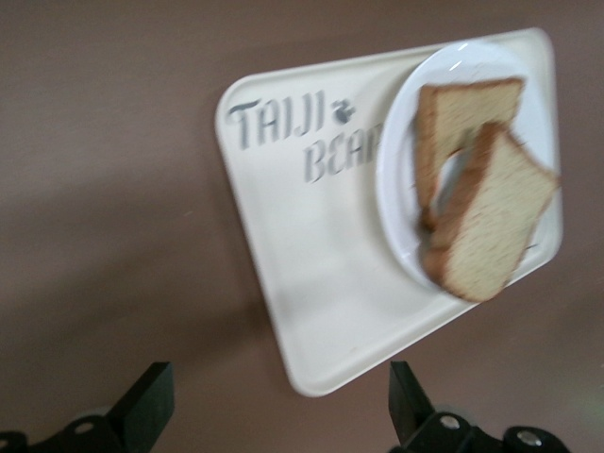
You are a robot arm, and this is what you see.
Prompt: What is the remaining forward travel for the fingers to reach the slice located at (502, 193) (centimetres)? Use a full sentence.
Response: Looking down the gripper's axis, the fingertips are behind the slice located at (502, 193) by 15.0 centimetres.

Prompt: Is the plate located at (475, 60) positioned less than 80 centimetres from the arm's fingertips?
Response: yes

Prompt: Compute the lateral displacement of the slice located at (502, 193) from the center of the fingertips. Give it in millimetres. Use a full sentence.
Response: The left-right offset of the slice located at (502, 193) with respect to the end effector is 176 millimetres to the right.

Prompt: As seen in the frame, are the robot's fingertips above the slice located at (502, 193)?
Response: No.

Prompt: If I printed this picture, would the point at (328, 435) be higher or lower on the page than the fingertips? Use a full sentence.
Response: The point at (328, 435) is lower in the picture.

